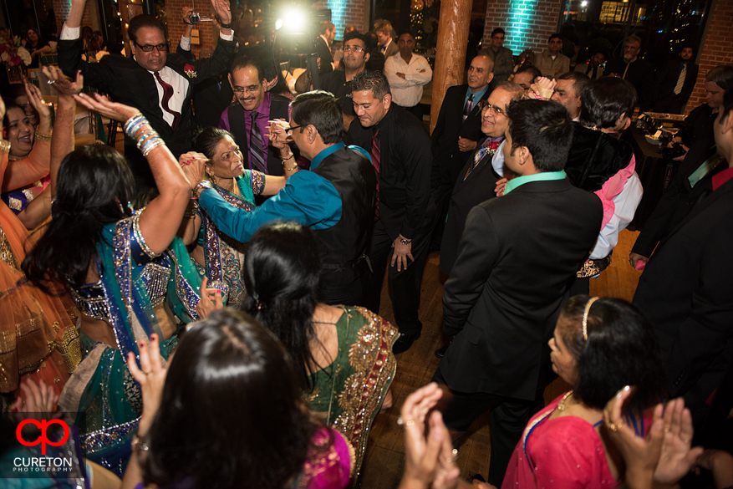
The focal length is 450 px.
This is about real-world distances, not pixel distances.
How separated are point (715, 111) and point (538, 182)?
312 centimetres

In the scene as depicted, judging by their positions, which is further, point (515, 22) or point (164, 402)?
point (515, 22)

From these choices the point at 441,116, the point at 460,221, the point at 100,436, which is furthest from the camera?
the point at 441,116

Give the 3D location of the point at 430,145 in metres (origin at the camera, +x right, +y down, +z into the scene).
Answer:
(0.37, -0.58, 2.58)

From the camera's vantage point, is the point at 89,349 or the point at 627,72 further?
the point at 627,72

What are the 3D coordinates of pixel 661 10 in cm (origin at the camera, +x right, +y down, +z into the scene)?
(558, -442, 844)

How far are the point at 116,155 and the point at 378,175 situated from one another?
1.52 meters

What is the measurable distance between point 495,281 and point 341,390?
26.8 inches

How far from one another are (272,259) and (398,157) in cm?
162

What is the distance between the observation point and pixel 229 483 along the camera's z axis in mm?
716

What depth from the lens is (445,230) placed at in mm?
2623

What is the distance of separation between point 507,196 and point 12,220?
202cm

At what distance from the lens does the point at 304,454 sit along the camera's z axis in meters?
0.81

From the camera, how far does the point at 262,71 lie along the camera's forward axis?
316cm

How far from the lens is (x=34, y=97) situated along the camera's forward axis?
1876mm

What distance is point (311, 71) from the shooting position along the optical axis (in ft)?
12.6

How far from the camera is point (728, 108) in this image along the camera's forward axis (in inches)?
59.0

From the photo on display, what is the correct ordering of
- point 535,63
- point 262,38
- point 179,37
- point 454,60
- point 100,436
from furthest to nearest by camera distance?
point 179,37 → point 535,63 → point 262,38 → point 454,60 → point 100,436

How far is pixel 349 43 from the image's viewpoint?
3.84 metres

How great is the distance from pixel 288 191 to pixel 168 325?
2.29 ft

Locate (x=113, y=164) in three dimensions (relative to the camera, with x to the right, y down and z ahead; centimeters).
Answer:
(-80, -25, 142)

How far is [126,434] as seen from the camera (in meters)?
1.52

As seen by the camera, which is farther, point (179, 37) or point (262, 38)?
point (179, 37)
